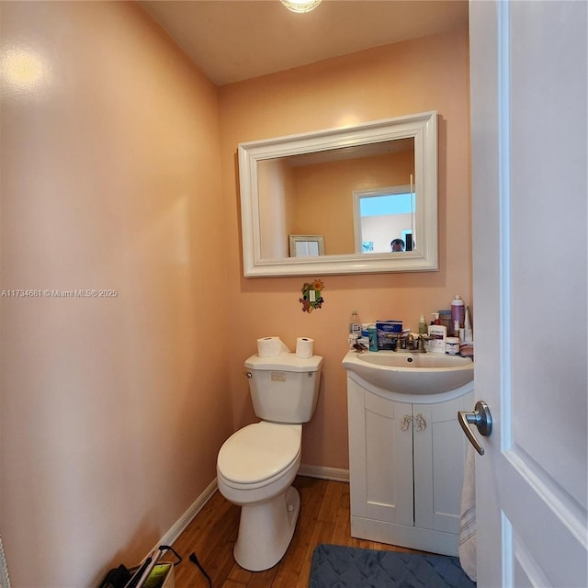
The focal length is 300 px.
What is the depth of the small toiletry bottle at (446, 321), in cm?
156.3
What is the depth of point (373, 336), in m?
1.579
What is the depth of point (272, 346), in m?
1.745
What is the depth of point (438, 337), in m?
1.473
